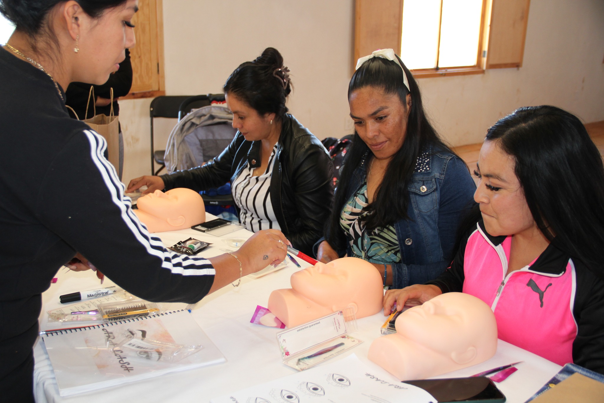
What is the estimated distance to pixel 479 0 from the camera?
709 centimetres

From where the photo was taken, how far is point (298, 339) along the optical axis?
45.1 inches

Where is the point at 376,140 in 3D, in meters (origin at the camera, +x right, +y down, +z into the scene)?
(0.31, -0.25, 1.90)

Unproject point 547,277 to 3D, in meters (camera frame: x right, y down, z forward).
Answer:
(0.66, 0.21, 1.24)

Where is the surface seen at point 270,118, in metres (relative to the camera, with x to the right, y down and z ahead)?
(-0.16, -0.44, 2.42)

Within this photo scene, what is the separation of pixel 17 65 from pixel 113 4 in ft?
0.73

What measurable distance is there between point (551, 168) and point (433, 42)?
6.23 metres

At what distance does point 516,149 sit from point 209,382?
3.20 ft

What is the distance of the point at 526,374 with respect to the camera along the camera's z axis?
1.07 metres

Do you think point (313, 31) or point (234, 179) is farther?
point (313, 31)

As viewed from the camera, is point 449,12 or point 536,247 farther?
point 449,12

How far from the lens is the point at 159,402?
0.97 meters

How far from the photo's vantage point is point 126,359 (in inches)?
43.0

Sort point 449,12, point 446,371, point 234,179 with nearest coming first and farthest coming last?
point 446,371, point 234,179, point 449,12

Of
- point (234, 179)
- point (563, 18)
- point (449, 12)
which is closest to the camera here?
point (234, 179)

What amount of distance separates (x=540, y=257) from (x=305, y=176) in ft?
4.24

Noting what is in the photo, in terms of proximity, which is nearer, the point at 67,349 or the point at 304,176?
the point at 67,349

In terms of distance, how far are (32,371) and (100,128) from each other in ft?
4.87

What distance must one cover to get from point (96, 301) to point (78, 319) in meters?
0.12

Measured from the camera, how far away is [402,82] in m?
1.85

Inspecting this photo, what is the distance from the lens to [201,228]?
208 cm

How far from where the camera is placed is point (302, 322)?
1279 millimetres

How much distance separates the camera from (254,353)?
1.15m
